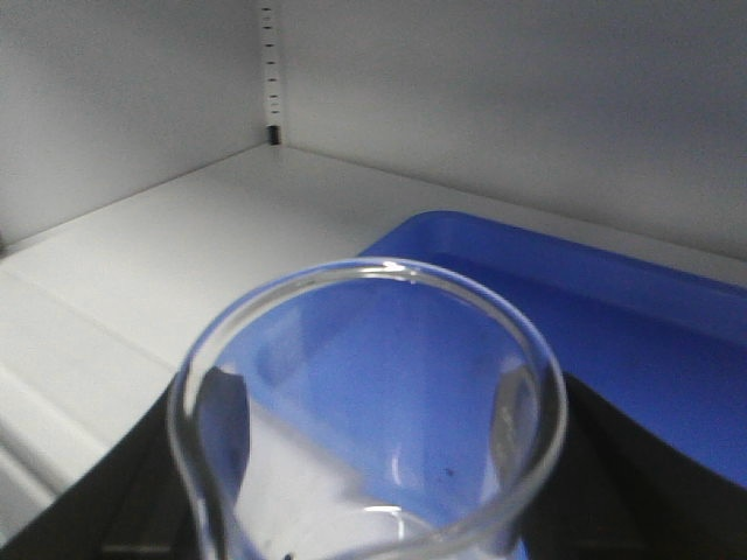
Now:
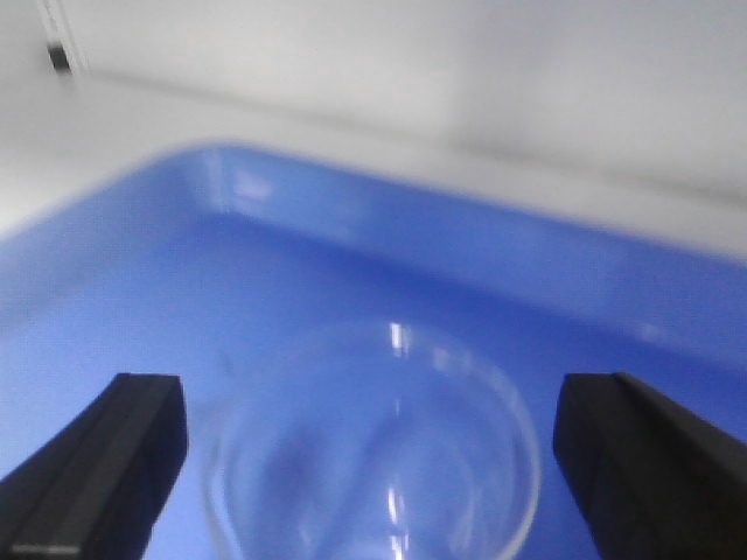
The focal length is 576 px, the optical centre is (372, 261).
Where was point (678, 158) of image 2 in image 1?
[736, 226]
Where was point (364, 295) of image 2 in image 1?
[543, 299]
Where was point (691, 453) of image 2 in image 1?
on the gripper
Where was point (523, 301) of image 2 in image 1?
[644, 307]
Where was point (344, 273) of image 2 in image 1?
[527, 285]
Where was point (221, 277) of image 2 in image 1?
hidden
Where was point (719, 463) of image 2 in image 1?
on the gripper
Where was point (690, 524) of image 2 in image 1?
on the gripper
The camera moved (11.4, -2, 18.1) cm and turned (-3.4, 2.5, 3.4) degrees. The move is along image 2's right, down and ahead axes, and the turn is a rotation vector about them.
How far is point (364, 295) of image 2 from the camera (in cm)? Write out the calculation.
In image 1: (543, 299)
Lens distortion: small
Corrected for the turn = (543, 299) rotated by (3.4, -2.5, -3.4) degrees = (517, 255)
Shift in x = 517 − 364 = 153 px
Pixels from centre = 517 − 372 = 145 px
Depth = (focal length × move right − pixels from centre × move ahead) / shift = (576 × 11.4 − 145 × 18.1) / 153 = (6566.4 − 2624.5) / 153 = 3941.9 / 153 = 25.8 cm
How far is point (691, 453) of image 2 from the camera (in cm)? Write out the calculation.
In image 1: it moves with the camera, so can't triangulate
Depth ≈ 7.8 cm
